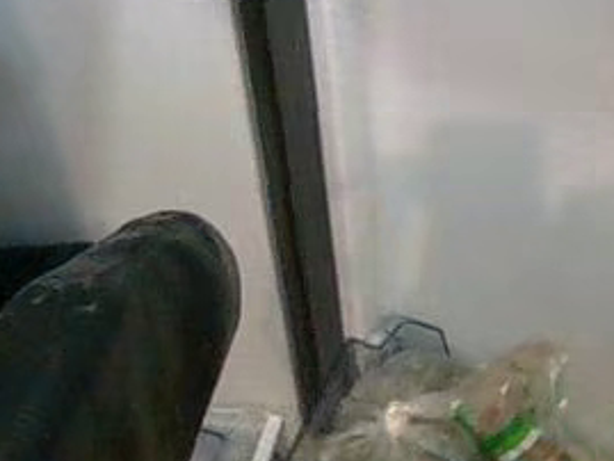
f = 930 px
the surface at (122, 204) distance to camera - 50.1 cm.
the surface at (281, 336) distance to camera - 53.1 cm.
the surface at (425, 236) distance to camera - 43.7 cm.
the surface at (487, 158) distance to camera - 39.7 cm.
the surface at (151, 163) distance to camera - 47.9 cm.
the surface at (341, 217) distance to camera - 45.3 cm.
